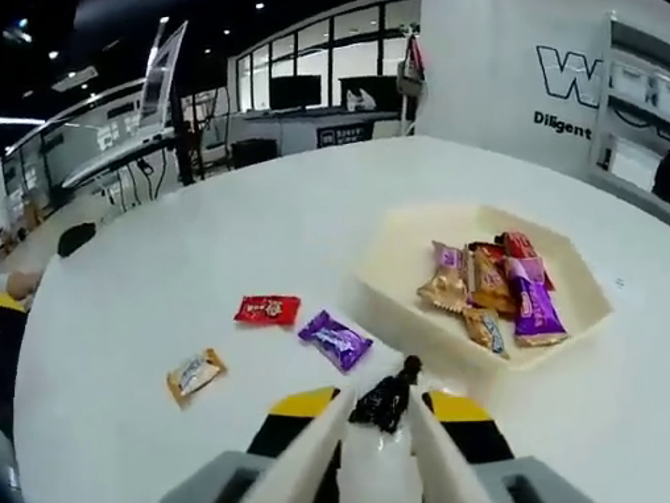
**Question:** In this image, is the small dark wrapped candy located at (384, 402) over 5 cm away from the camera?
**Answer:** yes

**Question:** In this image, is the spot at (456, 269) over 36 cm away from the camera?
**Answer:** no

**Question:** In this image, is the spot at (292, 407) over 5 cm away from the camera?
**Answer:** yes

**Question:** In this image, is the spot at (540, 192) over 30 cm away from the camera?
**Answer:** yes

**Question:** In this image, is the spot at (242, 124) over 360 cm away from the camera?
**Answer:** no

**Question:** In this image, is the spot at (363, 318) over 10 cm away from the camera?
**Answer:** yes

